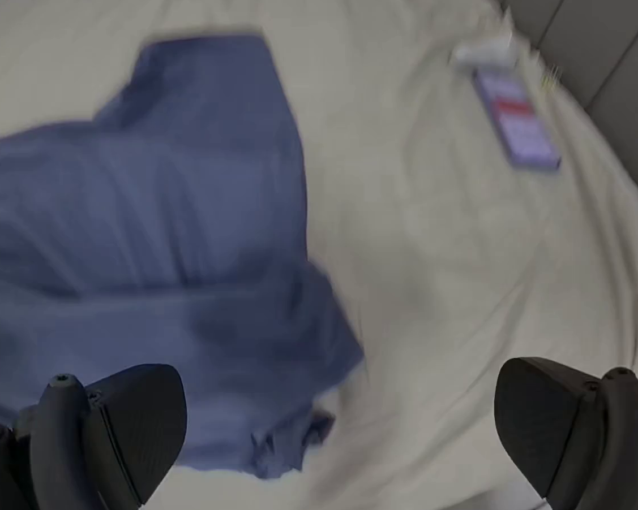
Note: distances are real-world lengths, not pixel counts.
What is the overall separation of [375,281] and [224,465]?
0.169 meters

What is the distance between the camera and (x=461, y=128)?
0.317m

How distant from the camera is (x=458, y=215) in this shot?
27.3cm

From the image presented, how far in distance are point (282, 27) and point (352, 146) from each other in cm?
23.8

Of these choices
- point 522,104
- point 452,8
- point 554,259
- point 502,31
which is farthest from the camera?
point 452,8

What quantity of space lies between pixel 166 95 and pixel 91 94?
124mm

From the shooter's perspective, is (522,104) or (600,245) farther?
(522,104)

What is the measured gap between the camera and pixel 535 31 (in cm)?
36.7

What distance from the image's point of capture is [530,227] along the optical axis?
0.894 feet

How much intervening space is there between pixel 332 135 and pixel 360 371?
212mm

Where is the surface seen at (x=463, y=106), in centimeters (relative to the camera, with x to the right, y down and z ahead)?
(17.5, -17.8, 33.4)

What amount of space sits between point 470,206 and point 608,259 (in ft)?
0.594

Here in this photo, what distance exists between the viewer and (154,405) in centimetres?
9.4

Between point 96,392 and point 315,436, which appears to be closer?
point 96,392

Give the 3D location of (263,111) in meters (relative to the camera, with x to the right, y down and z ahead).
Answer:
(-0.055, -0.136, 0.285)

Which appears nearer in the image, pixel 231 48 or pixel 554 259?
pixel 554 259

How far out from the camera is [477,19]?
0.437m

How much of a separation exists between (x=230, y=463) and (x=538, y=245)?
31.5 centimetres

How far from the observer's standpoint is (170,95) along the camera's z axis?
275 millimetres

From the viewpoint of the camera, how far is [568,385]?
7.1cm

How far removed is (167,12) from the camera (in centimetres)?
37.3

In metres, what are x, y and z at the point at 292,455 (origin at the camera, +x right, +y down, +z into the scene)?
(-0.018, 0.125, 0.177)

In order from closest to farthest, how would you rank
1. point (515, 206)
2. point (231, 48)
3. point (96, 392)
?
point (96, 392) → point (515, 206) → point (231, 48)
